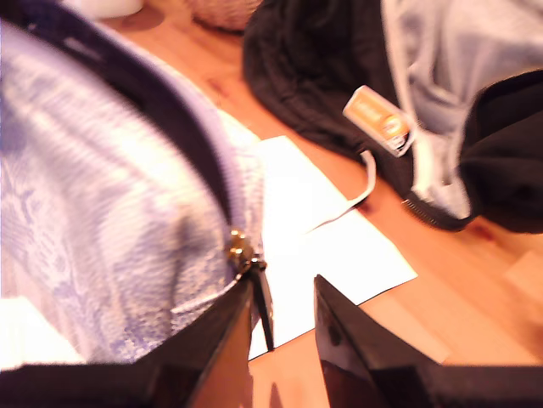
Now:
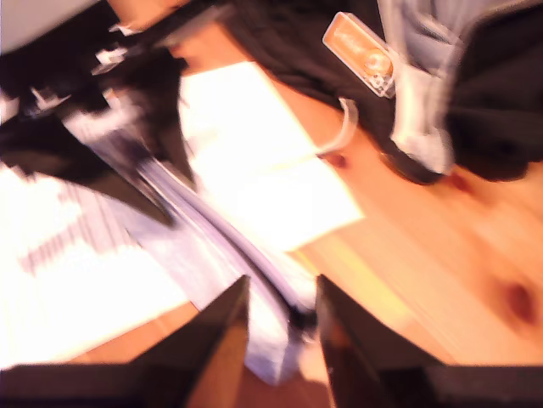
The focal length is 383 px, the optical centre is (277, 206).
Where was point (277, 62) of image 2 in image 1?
[303, 123]
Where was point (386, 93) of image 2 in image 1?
[404, 154]
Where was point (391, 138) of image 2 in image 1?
[413, 189]
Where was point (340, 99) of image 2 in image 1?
[361, 153]
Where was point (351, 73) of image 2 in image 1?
[371, 136]
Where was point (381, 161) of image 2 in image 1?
[404, 210]
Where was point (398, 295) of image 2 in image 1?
[431, 334]
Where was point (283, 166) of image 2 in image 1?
[308, 207]
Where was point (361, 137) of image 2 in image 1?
[382, 188]
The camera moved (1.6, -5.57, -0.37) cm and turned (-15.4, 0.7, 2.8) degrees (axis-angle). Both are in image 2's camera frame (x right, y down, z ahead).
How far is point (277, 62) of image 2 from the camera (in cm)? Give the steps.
Match in image 1: (303, 123)
Lens distortion: small
With the camera's turn undone = (303, 123) rotated by (15.4, -0.7, -2.8) degrees = (294, 4)
Parallax in y = 4 - 62 = -58 px
Pixels from centre = 4 - 206 = -202 px
Depth = (focal length * move down - pixels from centre * move ahead) / parallax = (383 * (-5.57) - (-202) * (-0.37)) / (-58) = (-2133.31 - 74.74) / (-58) = -2208.05 / (-58) = 38.1 cm
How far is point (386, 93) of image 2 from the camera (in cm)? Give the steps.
Match in image 1: (404, 154)
Lens distortion: small
With the camera's turn undone = (404, 154) rotated by (15.4, -0.7, -2.8) degrees = (403, 36)
Parallax in y = 36 - 93 = -57 px
Pixels from centre = 36 - 206 = -170 px
Depth = (focal length * move down - pixels from centre * move ahead) / parallax = (383 * (-5.57) - (-170) * (-0.37)) / (-57) = (-2133.31 - 62.9) / (-57) = -2196.21 / (-57) = 38.5 cm
